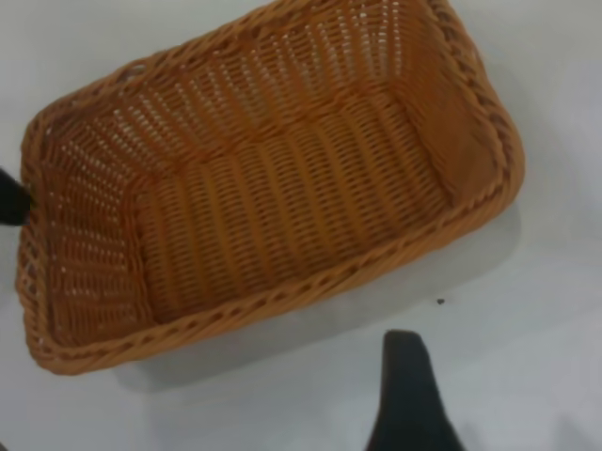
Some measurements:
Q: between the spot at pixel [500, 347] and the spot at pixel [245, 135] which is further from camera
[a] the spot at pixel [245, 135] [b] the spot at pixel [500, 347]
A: [a] the spot at pixel [245, 135]
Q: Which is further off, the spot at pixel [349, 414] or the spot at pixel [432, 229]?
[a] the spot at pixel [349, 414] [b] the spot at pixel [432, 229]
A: [a] the spot at pixel [349, 414]
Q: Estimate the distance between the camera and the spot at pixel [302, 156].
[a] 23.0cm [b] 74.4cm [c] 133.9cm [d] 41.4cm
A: [d] 41.4cm
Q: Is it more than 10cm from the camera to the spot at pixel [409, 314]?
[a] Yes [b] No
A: [a] Yes
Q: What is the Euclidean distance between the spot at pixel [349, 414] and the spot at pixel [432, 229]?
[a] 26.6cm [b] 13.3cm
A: [b] 13.3cm
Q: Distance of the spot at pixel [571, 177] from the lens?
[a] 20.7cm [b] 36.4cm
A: [b] 36.4cm
